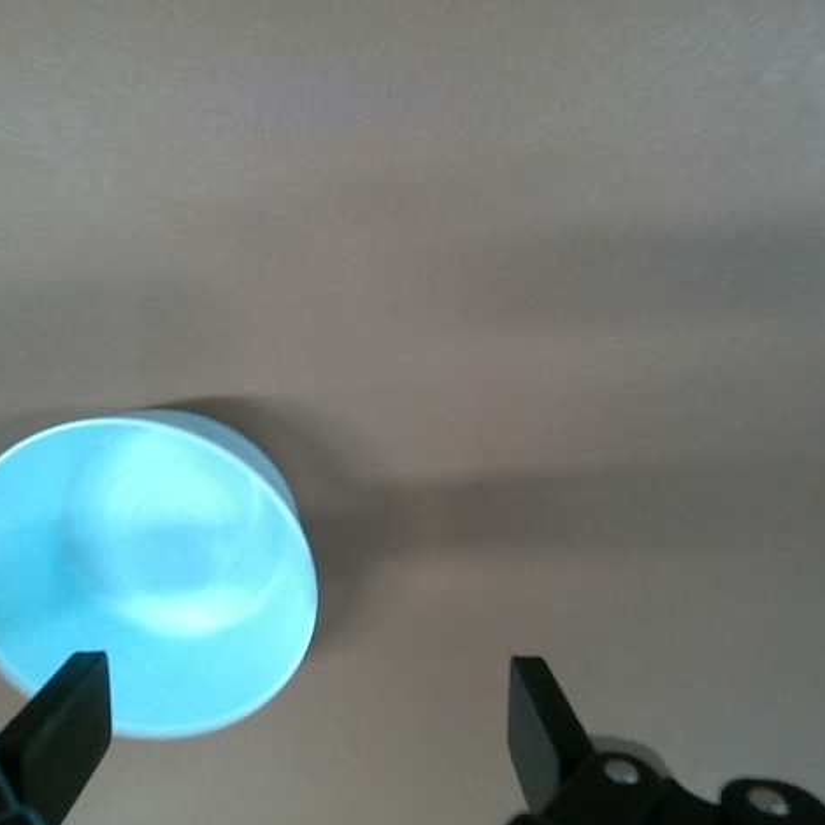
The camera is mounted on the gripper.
[request] Which way is the light blue bowl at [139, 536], left or right of the gripper jaws?
[reply] left
[request] Give the vertical distance between the gripper's pointing direction and the light blue bowl in the hand-mounted camera view.
[reply] up: 0.5 centimeters
[request] How much reach is still needed along the approach axis to get level with the light blue bowl?
[reply] 9.9 centimeters
